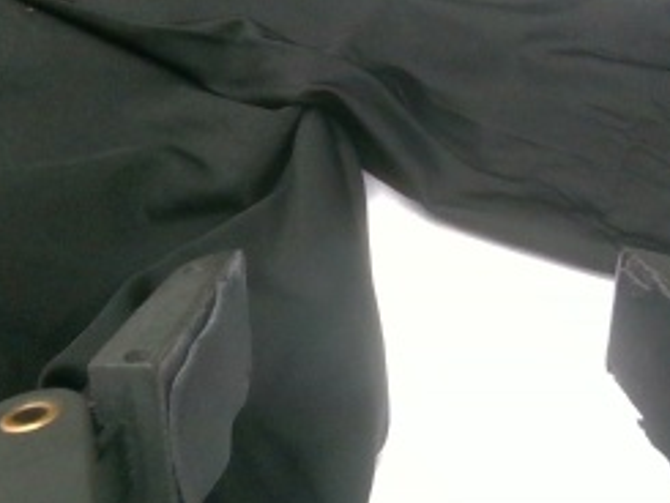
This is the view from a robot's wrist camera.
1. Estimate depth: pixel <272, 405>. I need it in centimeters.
around 16.4 cm
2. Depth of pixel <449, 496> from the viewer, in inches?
around 6.1 in
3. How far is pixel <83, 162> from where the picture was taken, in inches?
around 7.3 in
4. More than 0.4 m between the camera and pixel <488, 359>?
nope
